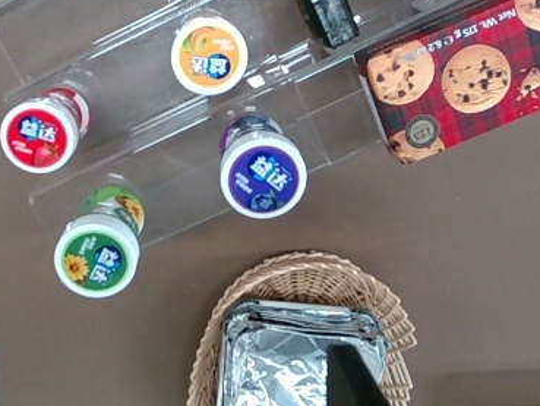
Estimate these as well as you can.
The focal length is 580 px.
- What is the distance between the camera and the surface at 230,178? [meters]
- Somewhere near 0.373 m.
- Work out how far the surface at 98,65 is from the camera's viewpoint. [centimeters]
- Roughly 54.1 cm.
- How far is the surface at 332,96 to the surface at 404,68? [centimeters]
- It's about 15.4 cm.
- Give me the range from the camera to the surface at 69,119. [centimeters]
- Its depth is about 39.7 cm.
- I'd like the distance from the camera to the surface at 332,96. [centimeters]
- Looks like 56.8 cm.
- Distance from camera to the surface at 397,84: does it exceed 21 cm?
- yes
